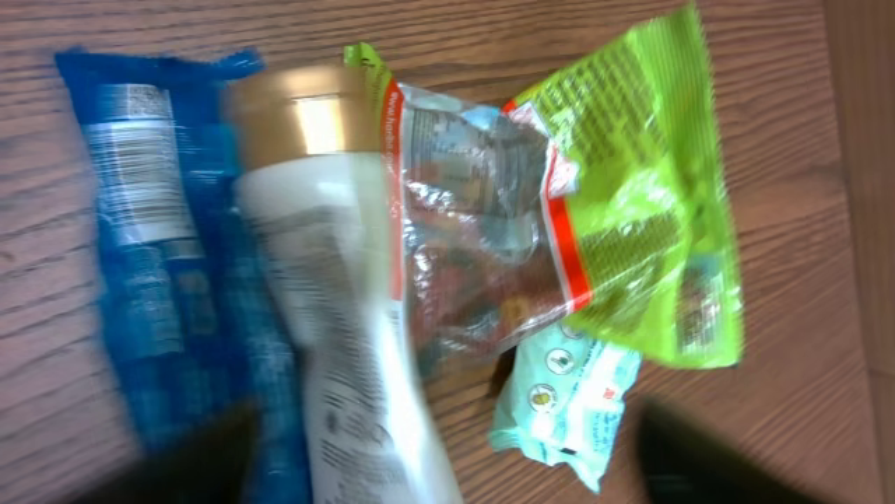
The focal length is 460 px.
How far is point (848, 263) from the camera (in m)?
0.371
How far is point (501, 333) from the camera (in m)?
0.182
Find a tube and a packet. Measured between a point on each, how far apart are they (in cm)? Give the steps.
Tube: at (312, 189), depth ≈ 13.8 cm
Packet: at (561, 405), depth ≈ 20.4 cm
Gap in the image plane ≈ 12.8 cm
Depth gap = 20.4 - 13.8 = 6.6 cm
Total distance = sqrt(gap in the image plane^2 + depth gap^2) = sqrt(12.8^2 + 6.6^2) = 14.4 cm
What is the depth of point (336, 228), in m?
0.140
